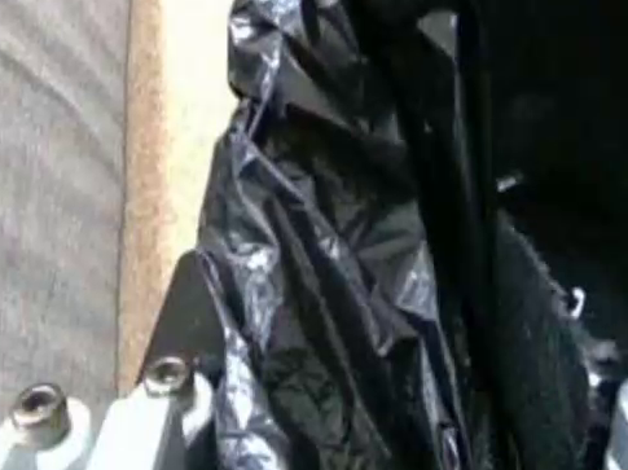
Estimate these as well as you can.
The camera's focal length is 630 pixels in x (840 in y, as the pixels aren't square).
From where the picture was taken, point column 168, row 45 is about 507 mm away.
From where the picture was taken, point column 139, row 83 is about 510 mm away.
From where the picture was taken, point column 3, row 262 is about 370 mm away.
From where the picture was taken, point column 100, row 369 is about 428 mm away.
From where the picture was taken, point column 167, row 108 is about 491 mm away.
